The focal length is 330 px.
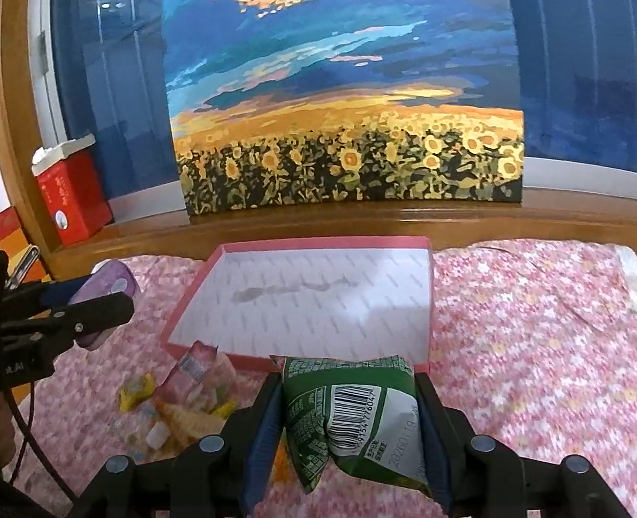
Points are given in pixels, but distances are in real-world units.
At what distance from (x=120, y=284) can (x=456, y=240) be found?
0.353 metres

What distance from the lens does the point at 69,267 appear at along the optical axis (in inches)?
23.23

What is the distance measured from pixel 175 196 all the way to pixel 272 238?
11.18 inches

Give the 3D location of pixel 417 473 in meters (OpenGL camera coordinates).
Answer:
(0.028, -0.061, -0.077)

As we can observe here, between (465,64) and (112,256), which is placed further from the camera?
(112,256)

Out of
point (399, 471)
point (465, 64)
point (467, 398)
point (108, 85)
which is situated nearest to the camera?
point (399, 471)

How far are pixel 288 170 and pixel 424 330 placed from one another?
0.896ft

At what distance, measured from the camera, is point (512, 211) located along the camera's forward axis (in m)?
0.352

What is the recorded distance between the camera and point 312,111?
393 mm

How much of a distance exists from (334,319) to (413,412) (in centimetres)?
25.0

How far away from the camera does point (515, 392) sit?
217 millimetres

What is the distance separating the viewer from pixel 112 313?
16.1 centimetres

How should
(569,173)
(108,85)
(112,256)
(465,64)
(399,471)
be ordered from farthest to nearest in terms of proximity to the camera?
(108,85) → (112,256) → (569,173) → (465,64) → (399,471)

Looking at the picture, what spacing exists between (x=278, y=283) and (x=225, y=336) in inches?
3.67

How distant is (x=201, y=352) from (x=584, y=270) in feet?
1.350

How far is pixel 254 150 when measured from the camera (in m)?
0.437

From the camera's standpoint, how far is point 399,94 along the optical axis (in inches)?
13.94

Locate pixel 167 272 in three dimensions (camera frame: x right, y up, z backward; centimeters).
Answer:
(-23.4, -1.6, -47.3)

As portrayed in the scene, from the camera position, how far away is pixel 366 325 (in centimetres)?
31.9

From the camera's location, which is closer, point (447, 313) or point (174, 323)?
point (447, 313)

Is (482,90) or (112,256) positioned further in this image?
(112,256)

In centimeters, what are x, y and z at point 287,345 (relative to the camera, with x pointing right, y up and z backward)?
(-3.2, -8.6, -32.0)

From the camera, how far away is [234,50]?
0.382 metres
